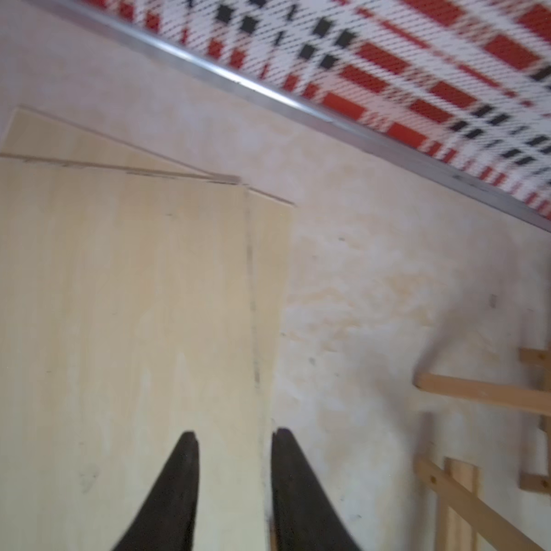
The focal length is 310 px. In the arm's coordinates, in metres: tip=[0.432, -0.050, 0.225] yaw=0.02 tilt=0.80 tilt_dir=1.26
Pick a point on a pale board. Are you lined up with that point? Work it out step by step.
Pale board: at (60, 345)
Going straight down, the gripper lands at: (160, 393)
Offset right in the image ≈ -0.086 m
Offset up in the image ≈ 0.039 m
Image right, in the arm's axes = (cos(yaw), sin(yaw)) = (cos(0.02), sin(0.02)) = (1.000, 0.020)
Image up, in the arm's axes = (-sin(yaw), cos(yaw)) = (-0.020, 1.000)
Move = offset right × image right + offset up × image up = -0.086 × (1.000, 0.020) + 0.039 × (-0.020, 1.000) = (-0.087, 0.037) m
Goal = tip + move = (0.432, -0.050) + (-0.087, 0.037) = (0.345, -0.013) m
Length of the move = √((-0.087)² + 0.037²) = 0.095 m
Lined up (within 0.02 m)? 0.095 ≥ 0.02, so no
